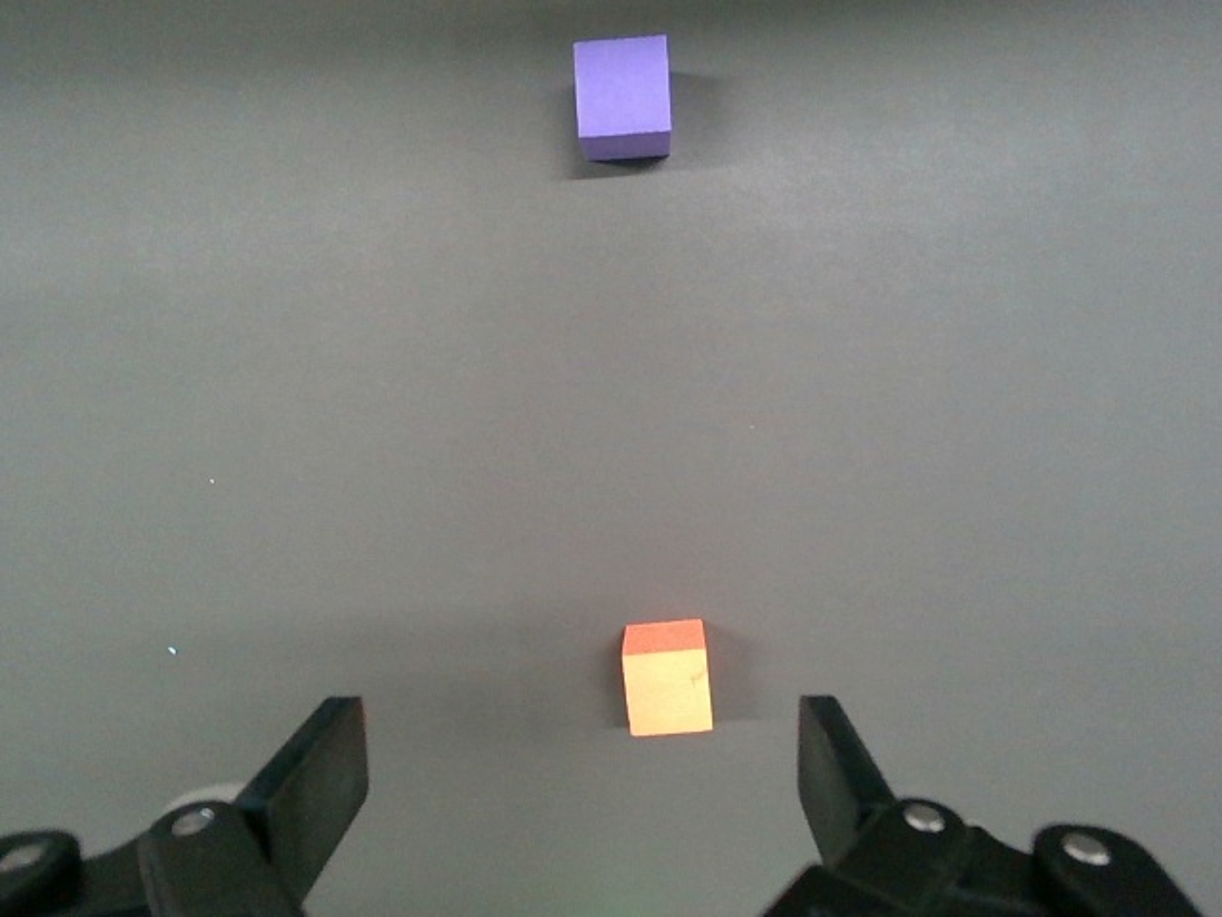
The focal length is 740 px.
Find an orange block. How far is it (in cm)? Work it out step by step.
Location: (667, 677)
Edge pixels: (661, 621), (671, 733)
Apparent size = √((671 − 661)² + (733 − 621)²) = 112 px
True size ≈ 8.4 cm
Depth = focal length × true size / apparent size = 740 × 8.4 / 112 = 55.5 cm
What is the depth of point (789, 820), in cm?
60.6
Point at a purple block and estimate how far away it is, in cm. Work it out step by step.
Location: (623, 96)
Edge pixels: (619, 39), (627, 161)
Apparent size = √((627 − 619)² + (161 − 39)²) = 122 px
True size ≈ 7.9 cm
Depth = focal length × true size / apparent size = 740 × 7.9 / 122 = 47.9 cm
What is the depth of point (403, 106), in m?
0.55
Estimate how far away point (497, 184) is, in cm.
54.9
